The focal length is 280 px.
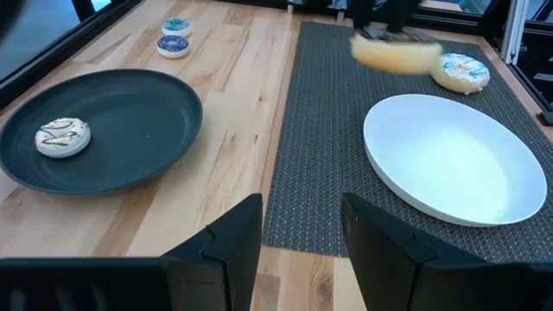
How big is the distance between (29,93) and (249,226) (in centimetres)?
42.7

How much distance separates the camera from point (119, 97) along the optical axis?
13.84 inches

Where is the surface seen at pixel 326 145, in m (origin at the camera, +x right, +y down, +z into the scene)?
(0.056, -0.016, 0.331)

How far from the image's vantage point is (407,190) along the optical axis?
0.880ft

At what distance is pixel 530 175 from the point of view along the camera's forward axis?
297 millimetres

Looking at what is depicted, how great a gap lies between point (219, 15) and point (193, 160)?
392 millimetres

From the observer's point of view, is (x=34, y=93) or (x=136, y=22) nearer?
(x=34, y=93)

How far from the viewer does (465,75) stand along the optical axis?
0.415m

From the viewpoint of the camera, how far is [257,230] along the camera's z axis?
0.295 ft

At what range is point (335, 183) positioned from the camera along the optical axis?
0.294 metres

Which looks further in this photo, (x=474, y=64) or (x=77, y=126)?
(x=474, y=64)

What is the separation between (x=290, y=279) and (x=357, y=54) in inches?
8.23

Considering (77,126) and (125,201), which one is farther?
(77,126)

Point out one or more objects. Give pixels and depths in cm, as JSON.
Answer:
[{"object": "white-iced donut", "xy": [63, 136], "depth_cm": 27.7}, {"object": "black plate", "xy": [139, 113], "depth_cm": 33.6}]

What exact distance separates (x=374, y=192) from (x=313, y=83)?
0.202 m

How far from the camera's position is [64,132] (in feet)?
0.918

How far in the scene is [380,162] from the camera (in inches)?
11.43

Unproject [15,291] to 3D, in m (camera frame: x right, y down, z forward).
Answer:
(-0.033, 0.017, 0.035)
